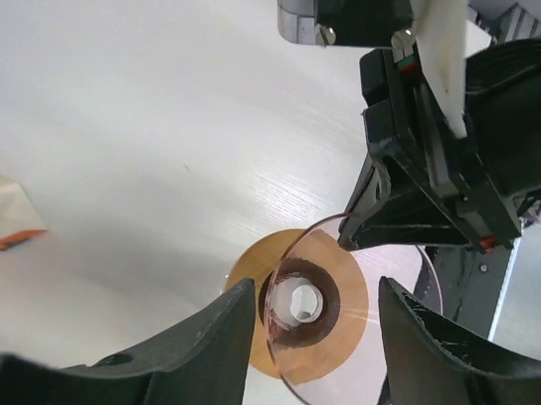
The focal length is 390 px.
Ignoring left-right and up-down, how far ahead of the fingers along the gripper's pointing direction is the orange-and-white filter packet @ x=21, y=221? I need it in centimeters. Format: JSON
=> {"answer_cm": 17.1}
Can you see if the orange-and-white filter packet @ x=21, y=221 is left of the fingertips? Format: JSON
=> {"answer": true}
